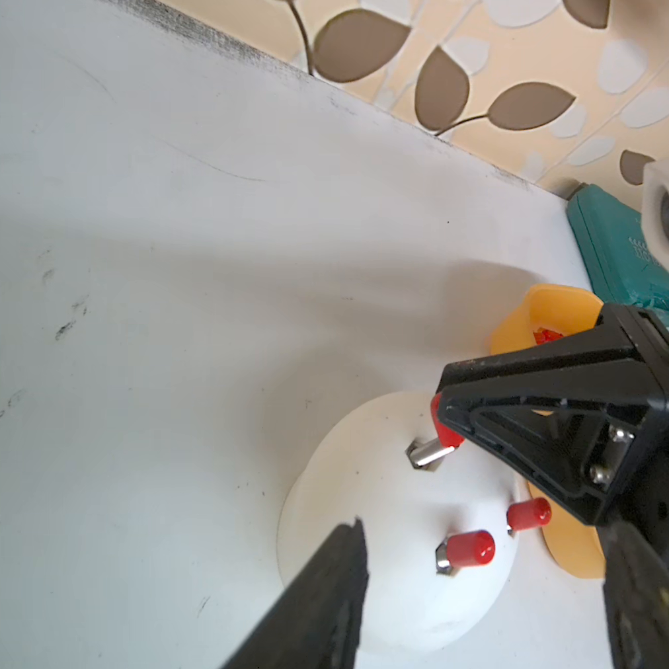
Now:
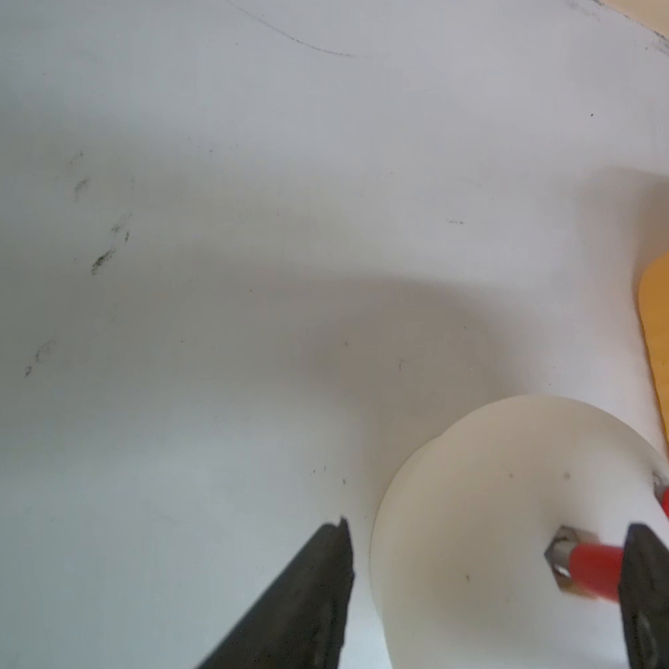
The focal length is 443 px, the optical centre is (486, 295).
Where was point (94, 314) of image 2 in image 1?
[57, 370]
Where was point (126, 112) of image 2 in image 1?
[84, 221]
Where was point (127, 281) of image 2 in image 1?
[84, 344]
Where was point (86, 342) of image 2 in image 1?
[50, 391]
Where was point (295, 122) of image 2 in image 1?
[218, 228]
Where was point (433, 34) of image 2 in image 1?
[324, 166]
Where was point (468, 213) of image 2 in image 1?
[355, 292]
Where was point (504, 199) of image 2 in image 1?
[383, 282]
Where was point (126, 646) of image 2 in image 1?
[82, 631]
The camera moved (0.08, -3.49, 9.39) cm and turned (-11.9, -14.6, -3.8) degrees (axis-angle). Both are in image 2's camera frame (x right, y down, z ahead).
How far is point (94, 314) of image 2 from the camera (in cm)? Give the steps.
In image 1: (57, 370)
Lens distortion: small
Without the rotation = (57, 370) rotated by (11.9, 14.6, 3.8) degrees = (237, 252)
Disparity in x = 237 − 94 = 143 px
Pixels from centre = 237 − 486 = -249 px
Depth = (focal length × move right − pixels from centre × move ahead) ÷ disparity = (443 × 0.08 − (-249) × 9.39) ÷ 143 = (35.44 − (-2338.11)) ÷ 143 = 2373.55 ÷ 143 = 16.6 cm
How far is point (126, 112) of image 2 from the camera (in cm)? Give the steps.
In image 1: (84, 221)
Lens distortion: small, but non-square pixels can throw off triangulation
Estimated depth ≈ 19.2 cm
